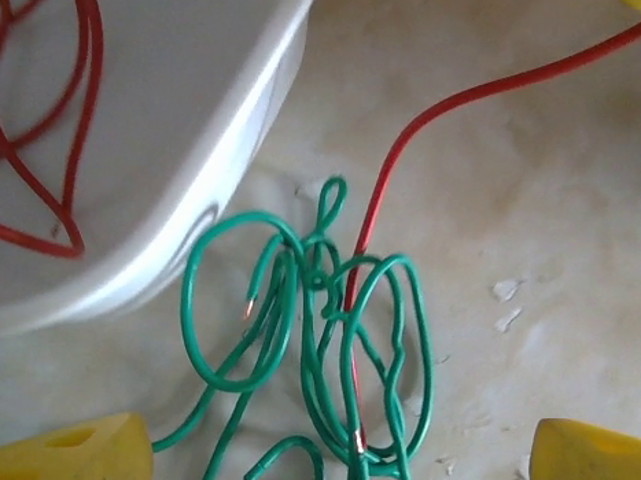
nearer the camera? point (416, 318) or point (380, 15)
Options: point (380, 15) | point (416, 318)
point (416, 318)
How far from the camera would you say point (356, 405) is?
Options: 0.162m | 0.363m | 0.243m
0.162m
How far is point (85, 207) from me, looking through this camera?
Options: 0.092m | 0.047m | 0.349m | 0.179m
0.179m
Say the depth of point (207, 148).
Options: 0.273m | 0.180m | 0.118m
0.118m
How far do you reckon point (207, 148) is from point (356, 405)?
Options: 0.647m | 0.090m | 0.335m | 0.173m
0.090m
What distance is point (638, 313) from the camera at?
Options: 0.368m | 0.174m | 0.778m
0.174m
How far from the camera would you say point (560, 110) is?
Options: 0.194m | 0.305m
0.194m
